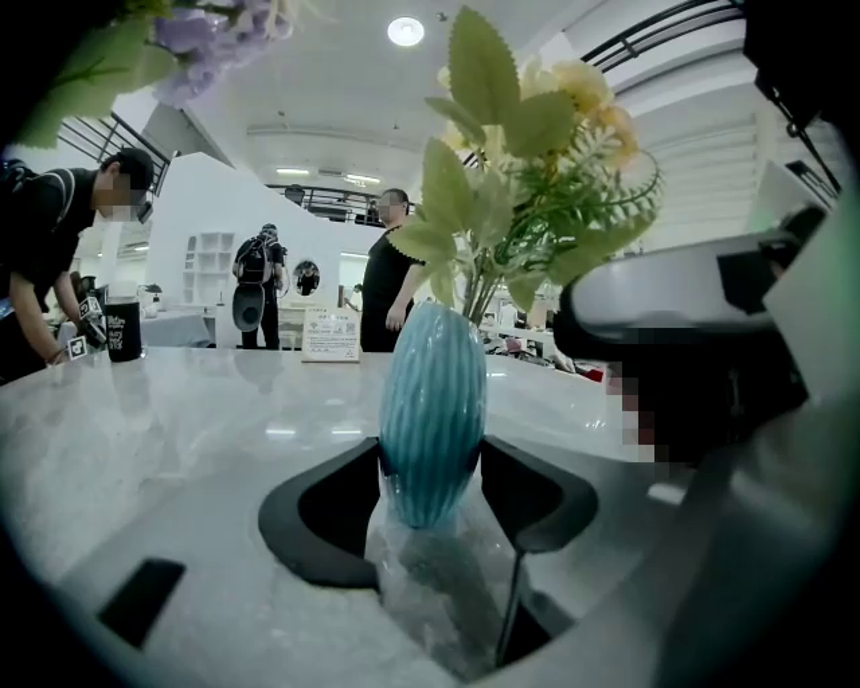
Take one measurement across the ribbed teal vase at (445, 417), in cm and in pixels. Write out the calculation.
Actual span ≈ 4.2 cm
Endpoints: (382, 410), (484, 422)
Span in the image = √((484 - 382)² + (422 - 410)²) = 103 px
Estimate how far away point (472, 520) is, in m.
0.100
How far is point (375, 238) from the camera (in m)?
4.656
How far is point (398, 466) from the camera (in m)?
0.083
